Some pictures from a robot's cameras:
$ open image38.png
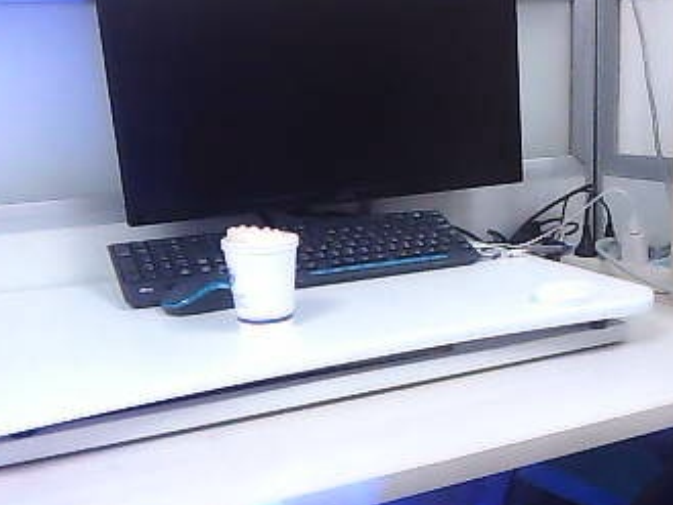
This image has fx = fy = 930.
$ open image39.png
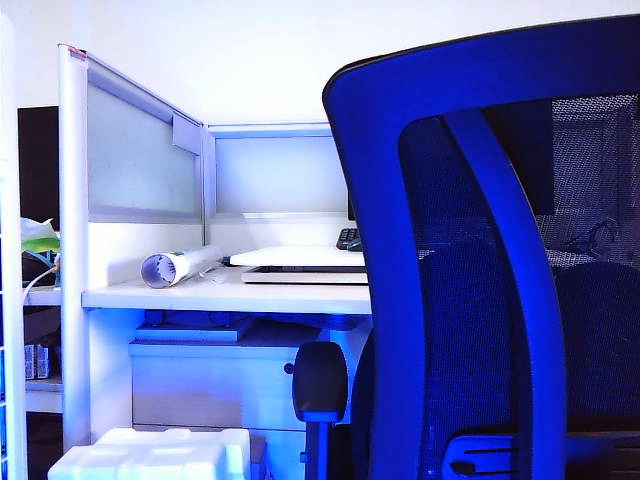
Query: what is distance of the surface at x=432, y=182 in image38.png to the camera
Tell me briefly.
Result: Approximately 51.2 in.
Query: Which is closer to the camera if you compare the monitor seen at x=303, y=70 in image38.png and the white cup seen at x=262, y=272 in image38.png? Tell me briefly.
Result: The white cup is nearer.
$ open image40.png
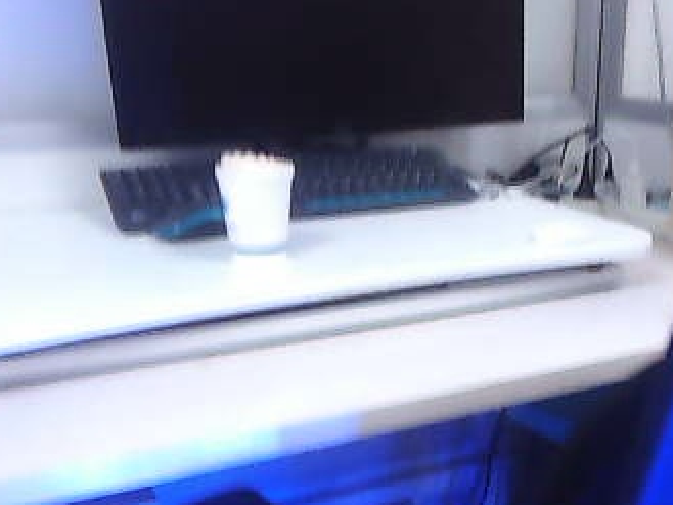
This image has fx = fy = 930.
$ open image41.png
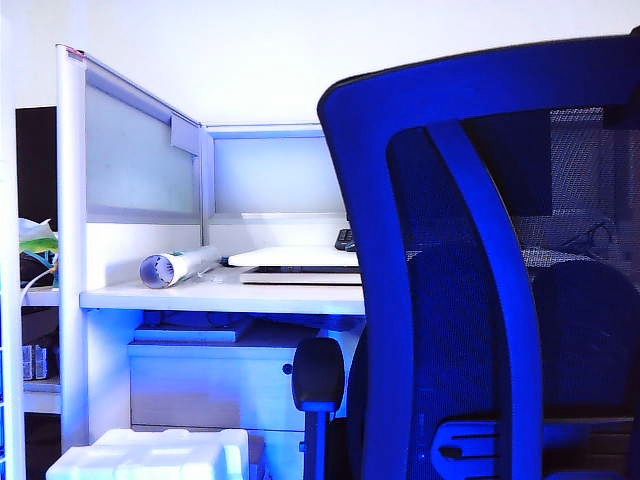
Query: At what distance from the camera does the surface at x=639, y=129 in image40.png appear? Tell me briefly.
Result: The camera is 55.9 in from the surface at x=639, y=129 in image40.png.
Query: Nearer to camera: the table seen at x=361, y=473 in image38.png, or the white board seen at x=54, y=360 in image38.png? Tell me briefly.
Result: Should be the table.
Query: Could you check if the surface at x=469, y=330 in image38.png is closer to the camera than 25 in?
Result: no
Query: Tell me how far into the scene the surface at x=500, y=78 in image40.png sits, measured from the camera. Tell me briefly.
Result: 51.0 in from the camera.
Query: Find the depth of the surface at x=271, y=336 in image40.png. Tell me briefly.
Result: About 34.1 in.
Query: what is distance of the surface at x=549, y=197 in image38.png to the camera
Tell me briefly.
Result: That's 58.1 in.
